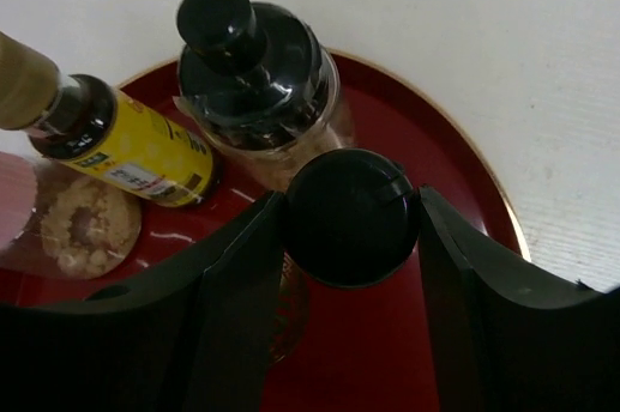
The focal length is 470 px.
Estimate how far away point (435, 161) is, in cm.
27.1
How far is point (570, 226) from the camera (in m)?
0.254
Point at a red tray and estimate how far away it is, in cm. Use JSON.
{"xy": [360, 365], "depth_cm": 24.2}
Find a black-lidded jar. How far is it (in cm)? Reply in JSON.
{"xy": [259, 80], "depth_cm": 17.1}
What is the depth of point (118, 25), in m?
0.331
